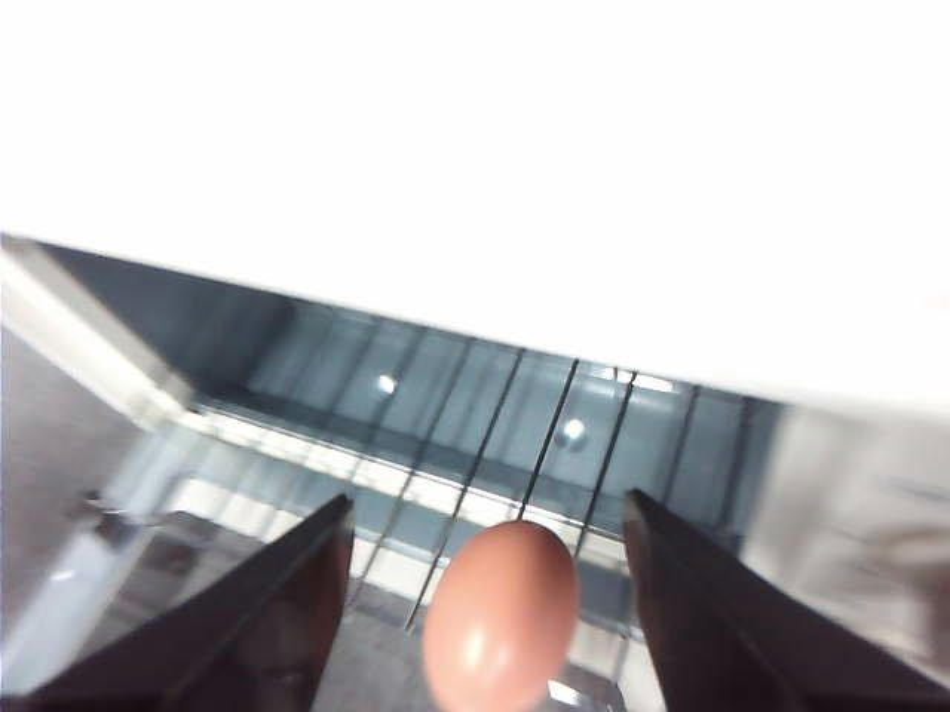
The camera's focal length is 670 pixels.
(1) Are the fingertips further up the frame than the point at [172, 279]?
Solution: no
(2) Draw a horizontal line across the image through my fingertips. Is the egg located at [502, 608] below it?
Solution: yes
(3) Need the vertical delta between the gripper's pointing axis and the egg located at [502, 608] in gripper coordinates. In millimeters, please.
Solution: down 28
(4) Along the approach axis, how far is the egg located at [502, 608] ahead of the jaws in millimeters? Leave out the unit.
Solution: 7
